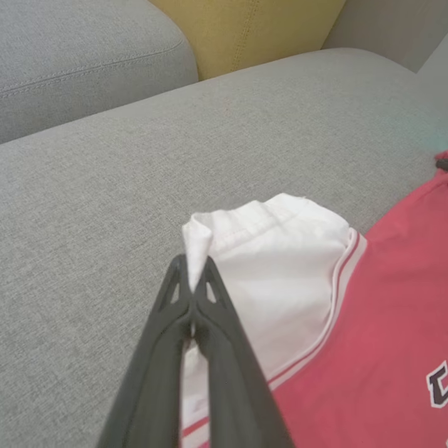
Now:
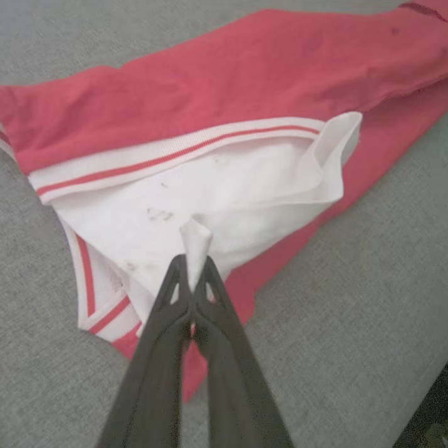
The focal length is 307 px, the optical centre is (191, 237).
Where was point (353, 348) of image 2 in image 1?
out of view
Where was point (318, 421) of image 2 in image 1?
out of view
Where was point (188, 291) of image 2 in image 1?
on the gripper
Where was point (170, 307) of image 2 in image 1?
on the gripper
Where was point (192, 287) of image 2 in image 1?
on the gripper
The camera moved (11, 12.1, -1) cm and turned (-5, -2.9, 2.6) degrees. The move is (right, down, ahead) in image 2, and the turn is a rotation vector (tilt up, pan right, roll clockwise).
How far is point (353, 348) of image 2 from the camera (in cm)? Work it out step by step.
Same point in image 1: out of view, so can't triangulate
Depth ≈ 16.5 cm
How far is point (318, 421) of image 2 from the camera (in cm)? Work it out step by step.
Same point in image 1: out of view, so can't triangulate
Depth ≈ 14.7 cm
